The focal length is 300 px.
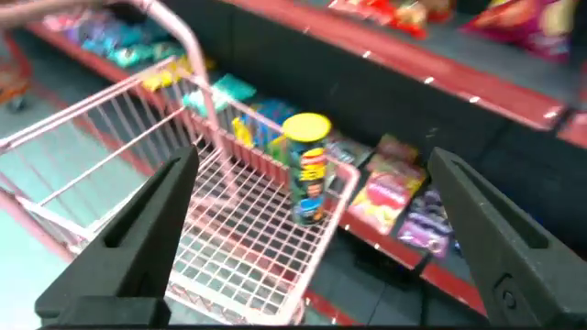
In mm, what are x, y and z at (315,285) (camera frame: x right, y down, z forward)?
(65, 383, 1005)

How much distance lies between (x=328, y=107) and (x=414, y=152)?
0.960 feet

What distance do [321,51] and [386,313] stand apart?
0.846m

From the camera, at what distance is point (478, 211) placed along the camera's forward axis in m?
0.096

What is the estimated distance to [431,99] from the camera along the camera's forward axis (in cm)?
75.8

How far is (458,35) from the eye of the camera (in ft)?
1.732

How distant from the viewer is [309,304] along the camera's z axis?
40.42 inches

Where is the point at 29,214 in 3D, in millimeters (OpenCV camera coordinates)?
(-363, 58, 402)

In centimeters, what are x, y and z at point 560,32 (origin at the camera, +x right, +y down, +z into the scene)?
(43.3, -22.9, 48.9)

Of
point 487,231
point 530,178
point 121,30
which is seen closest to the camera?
point 487,231

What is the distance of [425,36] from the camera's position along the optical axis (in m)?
0.474

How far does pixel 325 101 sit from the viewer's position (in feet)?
3.091

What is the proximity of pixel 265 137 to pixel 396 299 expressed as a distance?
697mm

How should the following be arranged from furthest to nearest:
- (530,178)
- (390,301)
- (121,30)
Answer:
(121,30) > (390,301) > (530,178)

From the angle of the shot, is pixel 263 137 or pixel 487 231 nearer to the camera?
pixel 487 231

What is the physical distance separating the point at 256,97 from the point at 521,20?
28.53 inches

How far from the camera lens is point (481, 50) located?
48.4 cm

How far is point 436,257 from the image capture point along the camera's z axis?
0.673 metres

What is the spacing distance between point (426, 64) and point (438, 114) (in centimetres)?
36.1

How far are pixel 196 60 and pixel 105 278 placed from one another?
611 mm

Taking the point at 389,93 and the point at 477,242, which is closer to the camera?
the point at 477,242

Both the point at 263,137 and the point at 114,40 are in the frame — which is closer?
the point at 263,137

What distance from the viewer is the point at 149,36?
47.41 inches
